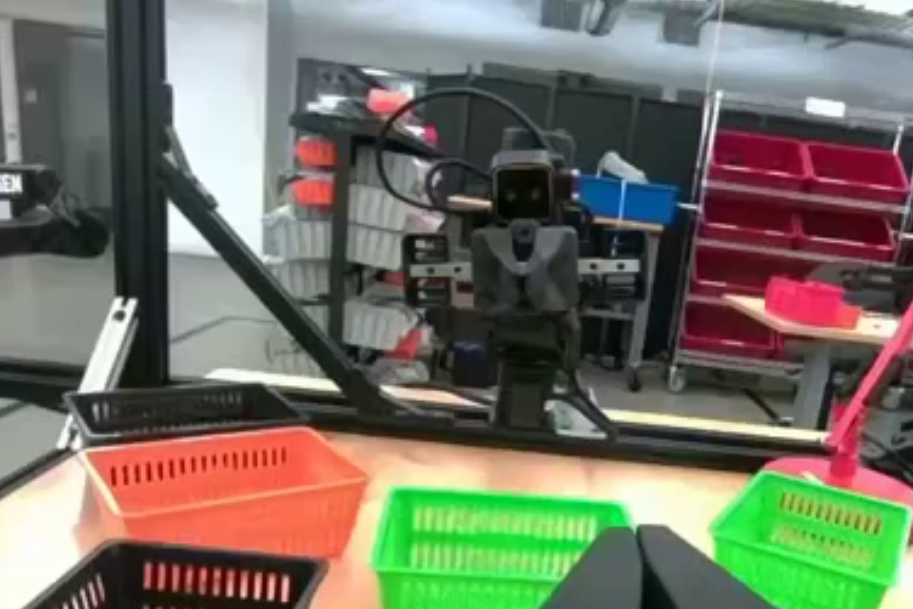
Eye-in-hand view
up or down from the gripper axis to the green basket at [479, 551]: Down.
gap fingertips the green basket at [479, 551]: 394 mm.
